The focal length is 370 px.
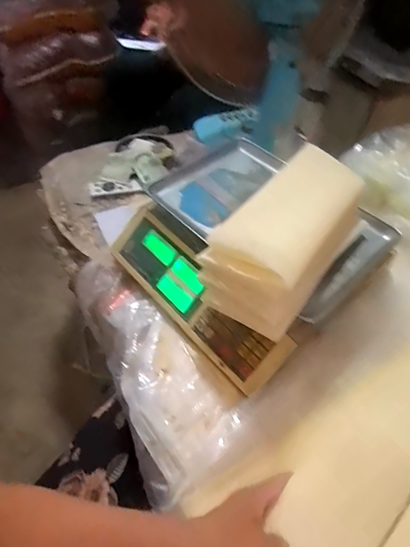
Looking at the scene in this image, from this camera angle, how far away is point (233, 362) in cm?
50.0

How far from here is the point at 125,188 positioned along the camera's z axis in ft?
2.57

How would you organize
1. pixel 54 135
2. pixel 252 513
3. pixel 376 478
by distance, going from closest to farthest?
pixel 252 513, pixel 376 478, pixel 54 135

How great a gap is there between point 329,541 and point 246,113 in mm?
856

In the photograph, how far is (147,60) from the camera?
1.25m

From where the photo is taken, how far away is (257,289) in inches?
16.71

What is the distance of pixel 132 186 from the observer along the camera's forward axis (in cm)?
78.4

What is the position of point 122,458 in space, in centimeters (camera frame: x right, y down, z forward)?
(-11.2, 25.1, 50.7)

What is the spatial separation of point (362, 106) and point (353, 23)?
17.0 cm

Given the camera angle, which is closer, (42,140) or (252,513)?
(252,513)

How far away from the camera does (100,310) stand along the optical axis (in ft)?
2.00

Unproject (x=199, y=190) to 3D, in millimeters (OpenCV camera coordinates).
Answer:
(-9, -137, 611)

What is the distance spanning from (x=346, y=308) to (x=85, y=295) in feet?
1.38

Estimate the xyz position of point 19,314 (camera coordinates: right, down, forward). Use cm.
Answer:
(-55.1, 12.1, 110.5)

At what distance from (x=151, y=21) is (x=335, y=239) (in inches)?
40.03

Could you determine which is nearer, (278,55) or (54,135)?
(278,55)

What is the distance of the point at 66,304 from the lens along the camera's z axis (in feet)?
3.67

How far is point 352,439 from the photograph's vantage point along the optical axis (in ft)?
1.52

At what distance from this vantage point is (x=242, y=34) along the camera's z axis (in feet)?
3.11

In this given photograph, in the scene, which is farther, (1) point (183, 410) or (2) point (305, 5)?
(2) point (305, 5)

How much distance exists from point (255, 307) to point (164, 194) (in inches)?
10.35

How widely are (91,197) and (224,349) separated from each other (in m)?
0.45

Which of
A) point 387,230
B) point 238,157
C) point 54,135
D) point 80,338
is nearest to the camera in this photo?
point 387,230
